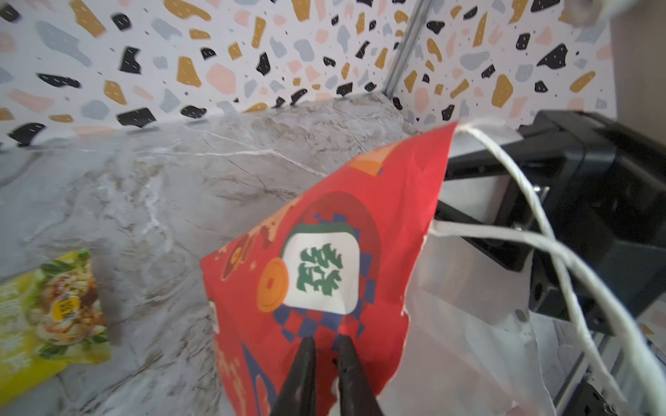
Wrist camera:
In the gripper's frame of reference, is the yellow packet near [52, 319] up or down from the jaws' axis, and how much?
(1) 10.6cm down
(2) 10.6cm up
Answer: 1
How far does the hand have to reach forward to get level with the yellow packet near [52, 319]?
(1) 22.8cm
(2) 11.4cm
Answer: 2
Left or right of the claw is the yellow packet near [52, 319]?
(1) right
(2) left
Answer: 2
